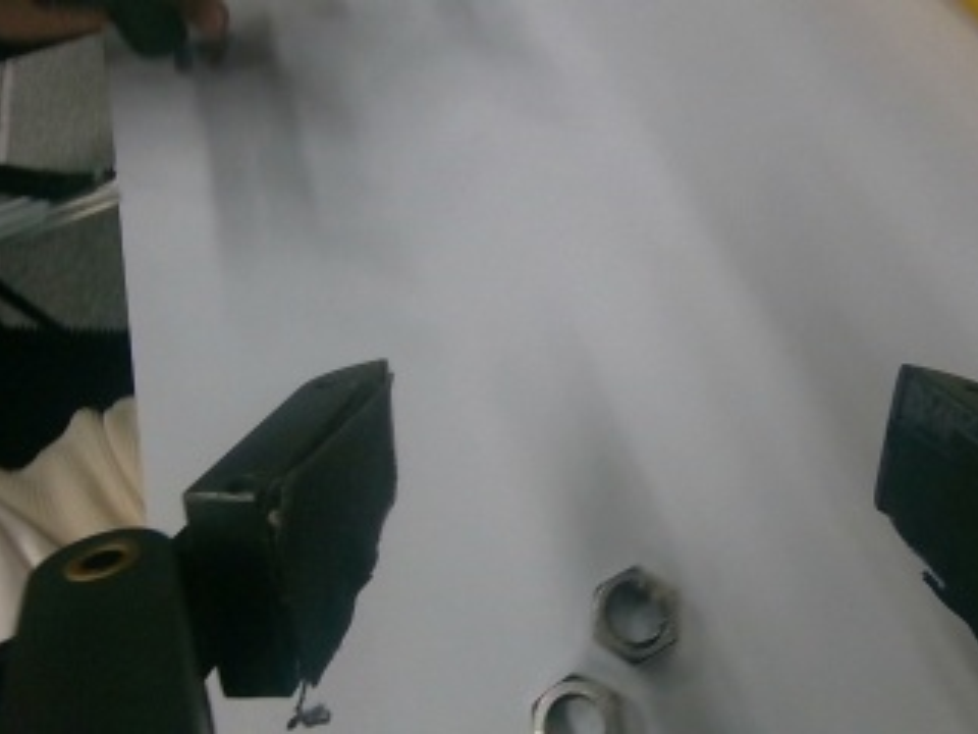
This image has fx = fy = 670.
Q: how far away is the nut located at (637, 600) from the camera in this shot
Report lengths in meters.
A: Close to 0.164 m.
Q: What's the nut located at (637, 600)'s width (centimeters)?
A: I'd say 1.9 cm.
